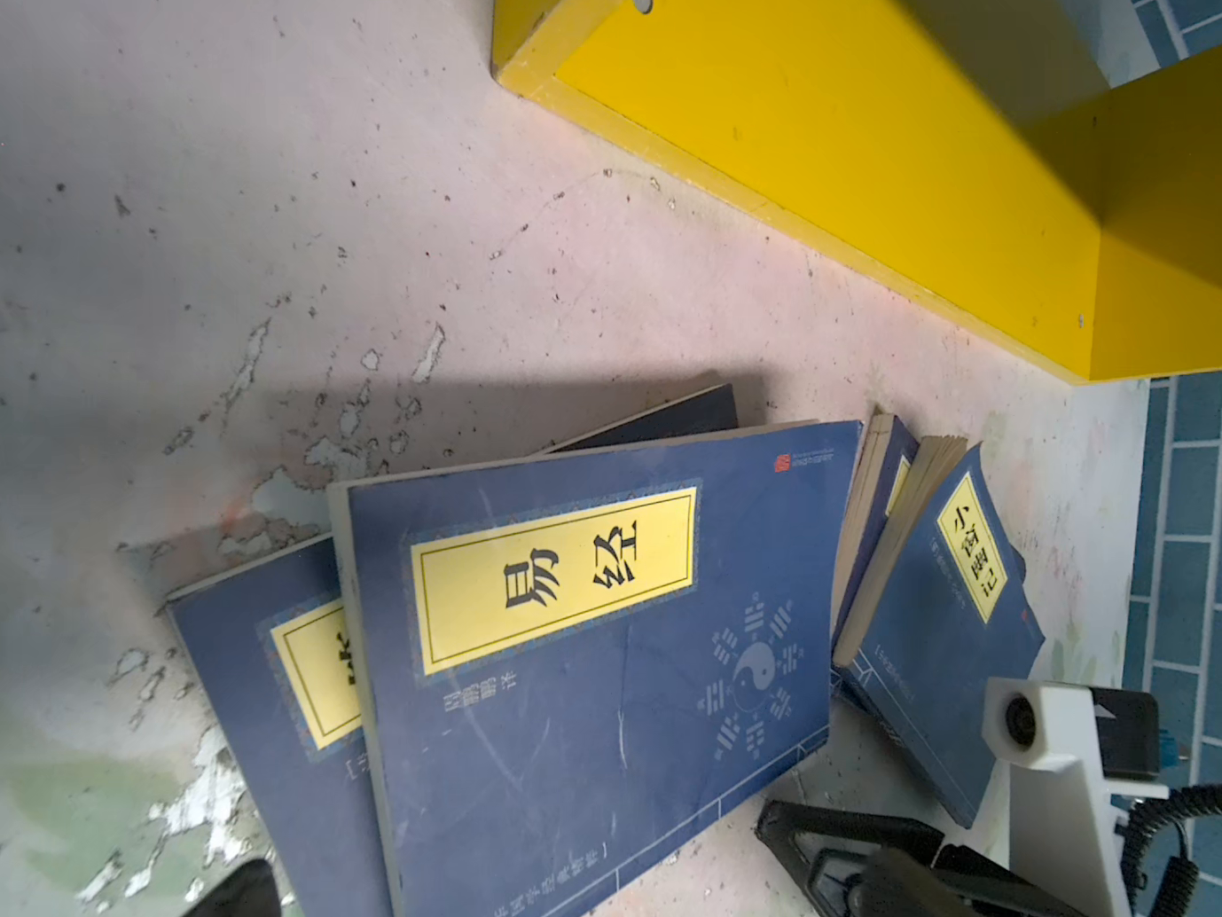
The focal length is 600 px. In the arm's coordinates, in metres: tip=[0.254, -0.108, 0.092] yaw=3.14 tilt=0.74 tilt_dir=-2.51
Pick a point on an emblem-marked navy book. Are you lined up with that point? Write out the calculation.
Emblem-marked navy book: at (587, 603)
Going straight down, the gripper lands at: (410, 755)
Error right in the picture ≈ 0.051 m
Error up in the picture ≈ 0.029 m
Picture right, in the arm's axes = (cos(yaw), sin(yaw)) = (cos(3.14), sin(3.14)) = (-1.000, 0.002)
Picture up, in the arm's axes = (-sin(yaw), cos(yaw)) = (-0.002, -1.000)
Move = error right · picture right + error up · picture up = 0.051 · (-1.000, 0.002) + 0.029 · (-0.002, -1.000) = (-0.051, -0.029) m
Goal = tip + move = (0.254, -0.108) + (-0.051, -0.029) = (0.203, -0.137) m
Length of the move = √((-0.051)² + (-0.029)²) = 0.059 m
Lined up (within 0.02 m)? 0.059 ≥ 0.02, so no
